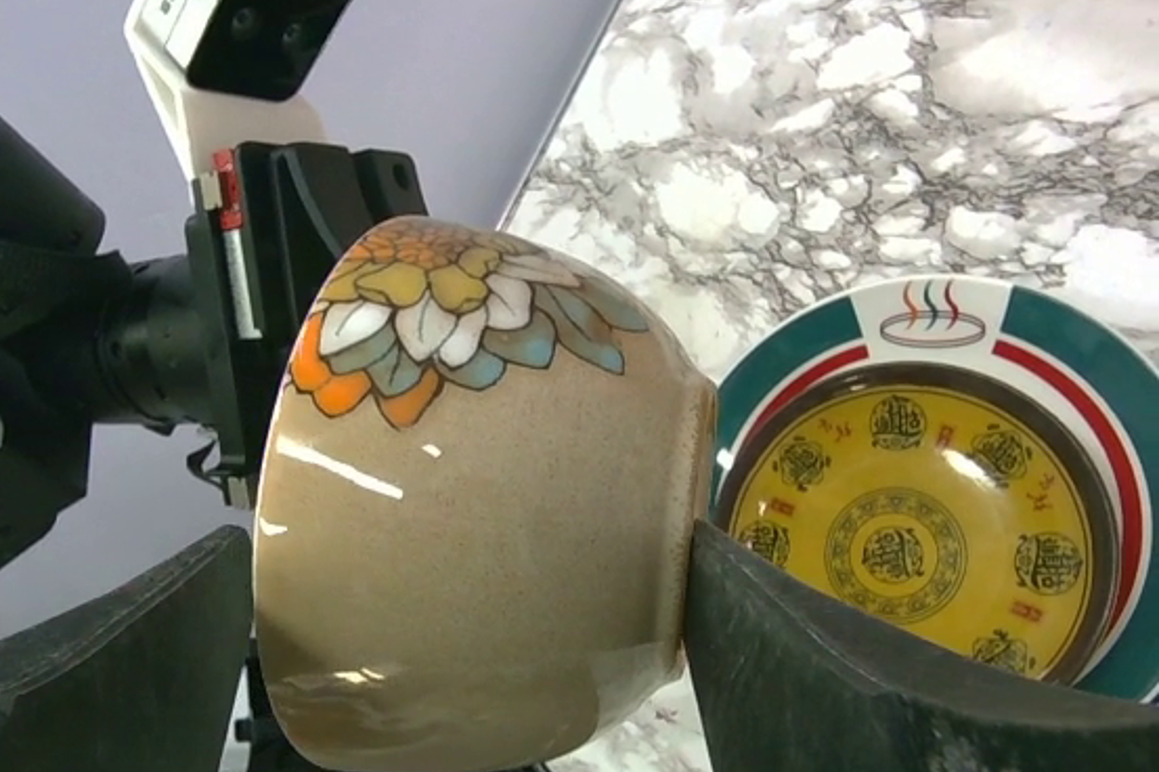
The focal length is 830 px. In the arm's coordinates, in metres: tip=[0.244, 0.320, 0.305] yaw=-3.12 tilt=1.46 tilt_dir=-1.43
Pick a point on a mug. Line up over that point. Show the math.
Mug: pixel (485, 477)
Spot straight below the gripper: (1020, 736)
Offset right in the image ≈ 0.025 m (measured in the arm's xy plane; from this camera angle, the point appears left of the landing spot)
Offset up in the image ≈ -0.003 m
Image right, in the arm's axes = (cos(yaw), sin(yaw)) = (cos(-3.12), sin(-3.12)) = (-1.000, -0.022)
Image up, in the arm's axes = (-sin(yaw), cos(yaw)) = (0.022, -1.000)
Move = offset right · image right + offset up · image up = 0.025 · (-1.000, -0.022) + (-0.003) · (0.022, -1.000) = (-0.025, 0.002) m
New position = tip + move = (0.244, 0.320) + (-0.025, 0.002) = (0.219, 0.322) m
Length of the move = √((-0.025)² + 0.002²) = 0.025 m
Lined up already (within 0.02 m)? 0.025 ≥ 0.02, so no
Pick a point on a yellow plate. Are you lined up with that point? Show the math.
Yellow plate: pixel (910, 487)
Spot straight below the gripper: (1020, 736)
Offset right in the image ≈ 0.002 m
Offset up in the image ≈ 0.092 m
Image right, in the arm's axes = (cos(yaw), sin(yaw)) = (cos(-3.12), sin(-3.12)) = (-1.000, -0.022)
Image up, in the arm's axes = (-sin(yaw), cos(yaw)) = (0.022, -1.000)
Move = offset right · image right + offset up · image up = 0.002 · (-1.000, -0.022) + 0.092 · (0.022, -1.000) = (0.000, -0.092) m
New position = tip + move = (0.244, 0.320) + (0.000, -0.092) = (0.244, 0.228) m
Length of the move = √(0.000² + (-0.092)²) = 0.092 m
Lined up (within 0.02 m)? 0.092 ≥ 0.02, so no
